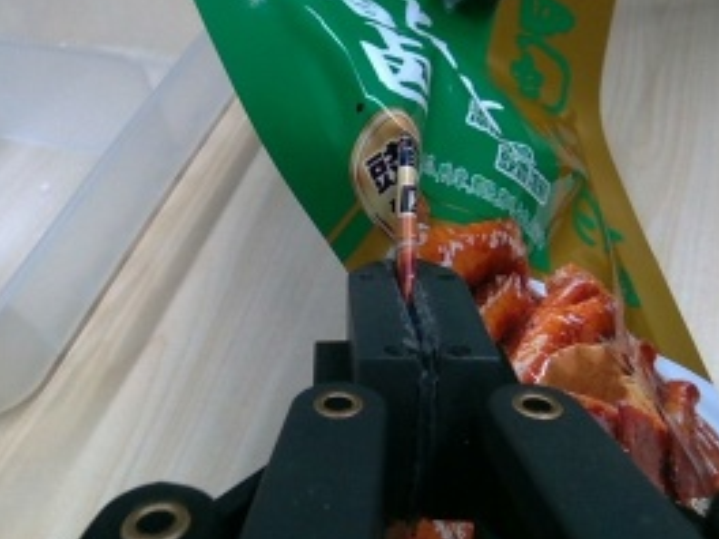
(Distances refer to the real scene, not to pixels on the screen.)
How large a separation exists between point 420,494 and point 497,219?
7.2cm

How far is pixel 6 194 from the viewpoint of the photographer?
28.0cm

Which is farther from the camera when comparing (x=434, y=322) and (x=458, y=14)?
(x=458, y=14)

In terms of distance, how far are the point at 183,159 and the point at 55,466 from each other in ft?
0.48

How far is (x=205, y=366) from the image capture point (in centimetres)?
21.8

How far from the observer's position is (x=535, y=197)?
146mm

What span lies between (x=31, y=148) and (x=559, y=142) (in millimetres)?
262

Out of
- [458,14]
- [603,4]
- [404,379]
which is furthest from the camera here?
[603,4]

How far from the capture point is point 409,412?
7.9 centimetres

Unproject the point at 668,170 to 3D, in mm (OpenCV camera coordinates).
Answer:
(134, -43, 257)

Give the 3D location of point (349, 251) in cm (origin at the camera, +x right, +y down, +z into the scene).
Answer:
(-0.2, -0.4, 13.4)

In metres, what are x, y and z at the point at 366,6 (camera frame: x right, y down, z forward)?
(0.001, -0.058, 0.130)

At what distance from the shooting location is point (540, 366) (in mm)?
111

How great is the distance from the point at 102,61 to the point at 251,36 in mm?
141

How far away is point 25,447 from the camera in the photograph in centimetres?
20.5

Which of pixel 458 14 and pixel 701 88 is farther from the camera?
pixel 701 88

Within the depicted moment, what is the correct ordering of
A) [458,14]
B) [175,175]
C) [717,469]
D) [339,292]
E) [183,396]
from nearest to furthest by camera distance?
[717,469] < [458,14] < [183,396] < [339,292] < [175,175]

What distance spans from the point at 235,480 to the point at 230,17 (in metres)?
0.14

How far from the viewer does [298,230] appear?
253 millimetres

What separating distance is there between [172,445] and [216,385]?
2.5cm

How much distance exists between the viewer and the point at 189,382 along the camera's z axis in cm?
21.5

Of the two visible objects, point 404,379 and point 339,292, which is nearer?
point 404,379

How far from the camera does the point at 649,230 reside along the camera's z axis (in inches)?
9.41
